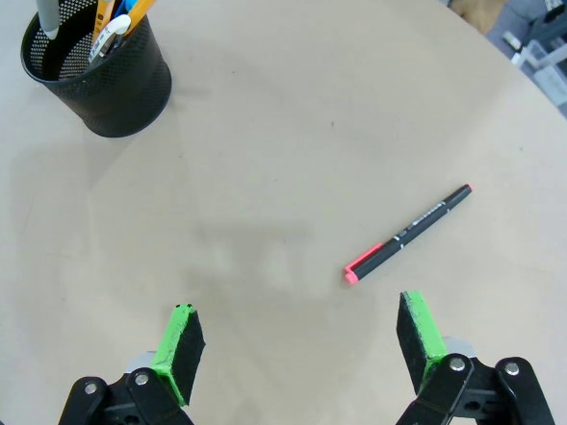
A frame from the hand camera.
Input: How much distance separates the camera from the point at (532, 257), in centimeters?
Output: Estimated at 26.7 centimeters.
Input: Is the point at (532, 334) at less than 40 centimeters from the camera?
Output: Yes
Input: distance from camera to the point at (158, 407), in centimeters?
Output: Maybe 7.6 centimeters.
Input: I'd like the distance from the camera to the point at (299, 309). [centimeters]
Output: It's 24.1 centimeters away.
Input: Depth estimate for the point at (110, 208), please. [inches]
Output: Around 9.4 inches.
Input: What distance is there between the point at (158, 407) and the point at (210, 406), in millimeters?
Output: Roughly 175 millimeters in a straight line.
